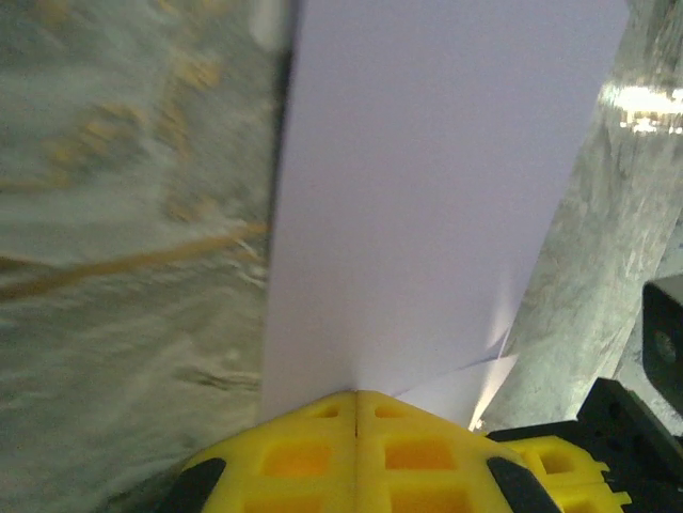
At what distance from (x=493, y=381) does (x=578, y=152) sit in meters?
0.093

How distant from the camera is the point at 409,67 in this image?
0.234 ft

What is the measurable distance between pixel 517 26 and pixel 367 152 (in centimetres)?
5.2

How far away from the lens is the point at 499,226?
0.401 feet

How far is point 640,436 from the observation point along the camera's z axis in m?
0.147

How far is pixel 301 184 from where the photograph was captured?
0.206 feet

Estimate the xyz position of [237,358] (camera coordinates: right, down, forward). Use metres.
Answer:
(-0.017, 0.016, 0.065)

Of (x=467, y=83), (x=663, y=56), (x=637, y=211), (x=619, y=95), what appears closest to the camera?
(x=467, y=83)

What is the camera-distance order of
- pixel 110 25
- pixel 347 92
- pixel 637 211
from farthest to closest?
pixel 637 211, pixel 347 92, pixel 110 25

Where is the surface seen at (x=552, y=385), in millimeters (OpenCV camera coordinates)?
(131, 82, 265)

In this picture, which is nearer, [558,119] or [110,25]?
[110,25]

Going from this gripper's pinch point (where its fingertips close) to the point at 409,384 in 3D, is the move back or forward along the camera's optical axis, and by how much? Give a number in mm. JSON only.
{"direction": "forward", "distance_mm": 20}

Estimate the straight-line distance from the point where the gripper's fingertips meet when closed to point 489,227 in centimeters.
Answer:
6.3

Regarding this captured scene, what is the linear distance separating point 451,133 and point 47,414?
82 mm

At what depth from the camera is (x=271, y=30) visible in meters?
0.051

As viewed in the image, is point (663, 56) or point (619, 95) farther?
point (663, 56)

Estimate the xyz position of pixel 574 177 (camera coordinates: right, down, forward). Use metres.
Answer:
(0.086, -0.030, 0.157)

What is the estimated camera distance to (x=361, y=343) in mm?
89

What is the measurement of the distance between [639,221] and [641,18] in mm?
190

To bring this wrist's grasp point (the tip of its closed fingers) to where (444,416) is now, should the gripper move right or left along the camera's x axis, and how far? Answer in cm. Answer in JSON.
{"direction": "right", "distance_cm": 3.2}

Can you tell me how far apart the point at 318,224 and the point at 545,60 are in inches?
3.25

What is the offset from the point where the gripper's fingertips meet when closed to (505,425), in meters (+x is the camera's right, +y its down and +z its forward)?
(0.078, 0.050, 0.116)

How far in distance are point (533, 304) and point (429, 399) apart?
0.073m

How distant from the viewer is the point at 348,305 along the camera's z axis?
0.266ft

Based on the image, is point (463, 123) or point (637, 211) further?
point (637, 211)

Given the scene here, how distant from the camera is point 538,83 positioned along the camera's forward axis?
10.9 cm

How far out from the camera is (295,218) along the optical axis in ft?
0.210
